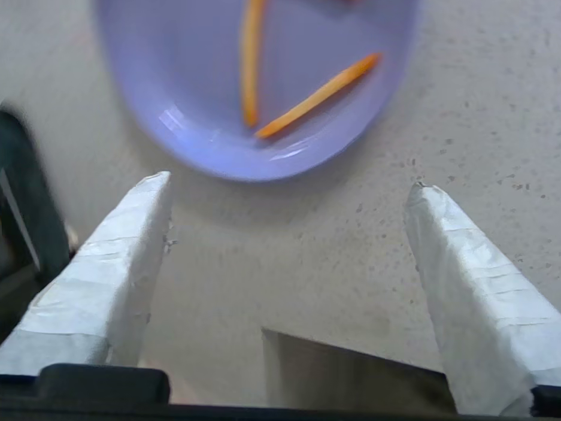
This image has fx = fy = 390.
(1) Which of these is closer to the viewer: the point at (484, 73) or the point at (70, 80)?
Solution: the point at (484, 73)
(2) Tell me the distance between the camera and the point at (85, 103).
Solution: 0.29 m
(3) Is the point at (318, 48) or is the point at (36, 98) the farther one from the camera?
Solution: the point at (36, 98)
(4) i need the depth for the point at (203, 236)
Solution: 0.31 m
